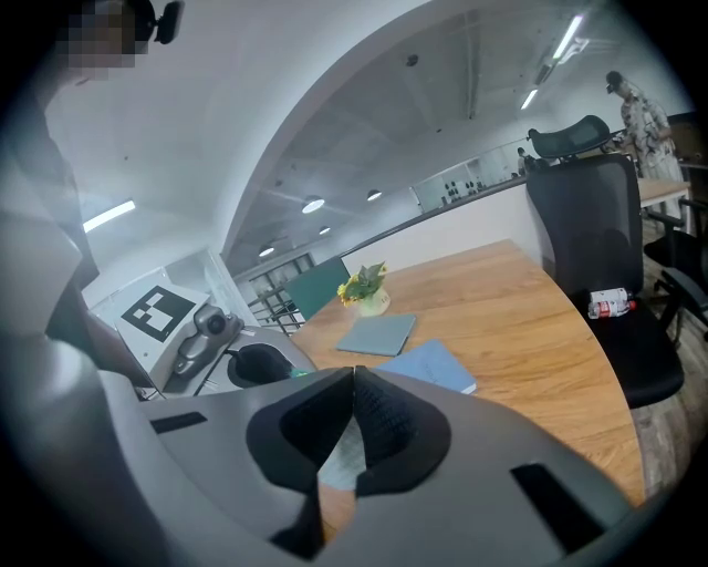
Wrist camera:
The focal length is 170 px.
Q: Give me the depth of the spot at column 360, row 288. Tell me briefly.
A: Roughly 22.2 inches.
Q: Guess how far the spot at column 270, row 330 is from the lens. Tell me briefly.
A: It's about 6.3 inches away.
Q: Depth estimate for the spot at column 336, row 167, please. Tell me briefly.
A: It's roughly 139.5 inches from the lens.
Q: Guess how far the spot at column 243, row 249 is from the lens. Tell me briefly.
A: 163.8 inches from the camera.
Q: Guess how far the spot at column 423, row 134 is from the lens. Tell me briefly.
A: 134.8 inches.
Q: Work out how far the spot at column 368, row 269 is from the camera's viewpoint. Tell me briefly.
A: 22.5 inches.
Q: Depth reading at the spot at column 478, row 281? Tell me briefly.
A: The spot at column 478, row 281 sits about 17.7 inches away.
